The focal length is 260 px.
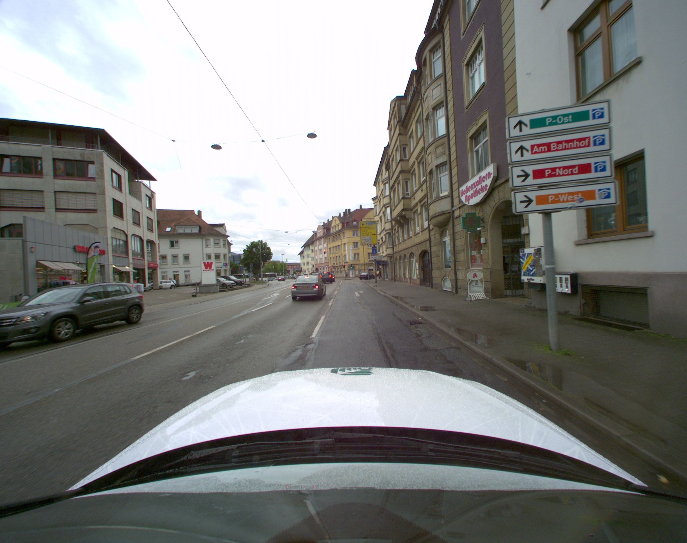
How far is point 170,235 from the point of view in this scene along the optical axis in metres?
54.2

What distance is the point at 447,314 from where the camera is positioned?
8261 mm

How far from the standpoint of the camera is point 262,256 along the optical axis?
6668cm

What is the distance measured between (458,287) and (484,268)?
2756mm

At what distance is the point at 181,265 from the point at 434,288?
186 ft

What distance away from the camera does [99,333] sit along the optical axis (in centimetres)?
814

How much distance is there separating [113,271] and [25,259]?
10477 millimetres

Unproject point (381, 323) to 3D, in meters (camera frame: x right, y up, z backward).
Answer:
(0.98, -1.55, -7.58)

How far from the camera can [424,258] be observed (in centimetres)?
2049

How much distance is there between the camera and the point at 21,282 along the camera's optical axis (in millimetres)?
16171

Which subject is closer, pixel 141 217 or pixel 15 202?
pixel 15 202

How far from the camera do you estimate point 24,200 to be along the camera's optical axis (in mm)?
23130

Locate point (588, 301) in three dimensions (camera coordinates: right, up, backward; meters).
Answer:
(5.87, -0.75, -6.30)

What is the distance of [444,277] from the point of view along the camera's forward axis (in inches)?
612

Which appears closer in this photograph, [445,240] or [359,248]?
[445,240]

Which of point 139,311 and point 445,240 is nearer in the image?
point 139,311

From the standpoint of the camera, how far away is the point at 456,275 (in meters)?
13.5

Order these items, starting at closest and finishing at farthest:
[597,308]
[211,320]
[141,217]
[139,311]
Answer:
[597,308] < [211,320] < [139,311] < [141,217]

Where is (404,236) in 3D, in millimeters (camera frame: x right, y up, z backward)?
(5696, 3329, -26311)

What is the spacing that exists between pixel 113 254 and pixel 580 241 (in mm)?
35666

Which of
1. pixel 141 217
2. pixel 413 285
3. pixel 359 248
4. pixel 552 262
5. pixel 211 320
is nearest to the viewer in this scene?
pixel 552 262

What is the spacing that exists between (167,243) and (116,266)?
105 feet

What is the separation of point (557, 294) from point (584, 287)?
0.78 meters
